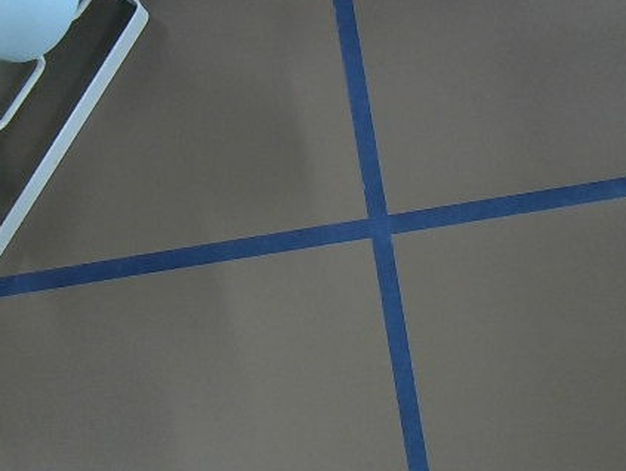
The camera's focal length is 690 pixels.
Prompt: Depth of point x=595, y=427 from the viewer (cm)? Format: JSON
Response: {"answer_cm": 33.1}

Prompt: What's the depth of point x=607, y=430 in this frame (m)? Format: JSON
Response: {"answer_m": 0.331}

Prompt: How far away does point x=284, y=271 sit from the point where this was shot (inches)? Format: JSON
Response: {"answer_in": 13.6}

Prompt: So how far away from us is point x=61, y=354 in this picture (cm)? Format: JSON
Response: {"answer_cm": 34.8}

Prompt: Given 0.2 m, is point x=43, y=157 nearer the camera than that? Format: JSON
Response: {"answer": false}

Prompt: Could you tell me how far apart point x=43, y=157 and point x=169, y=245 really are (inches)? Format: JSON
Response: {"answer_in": 3.0}

